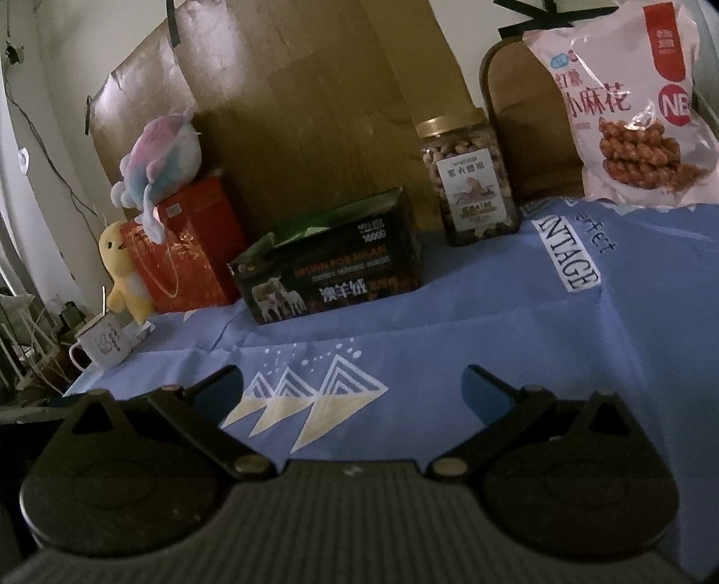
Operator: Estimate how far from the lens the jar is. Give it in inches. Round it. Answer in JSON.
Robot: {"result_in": 14}
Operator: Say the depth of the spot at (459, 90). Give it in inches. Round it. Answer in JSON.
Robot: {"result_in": 15}
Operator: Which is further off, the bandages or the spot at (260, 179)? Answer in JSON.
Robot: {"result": null}
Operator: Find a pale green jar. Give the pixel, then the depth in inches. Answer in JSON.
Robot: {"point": null, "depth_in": null}
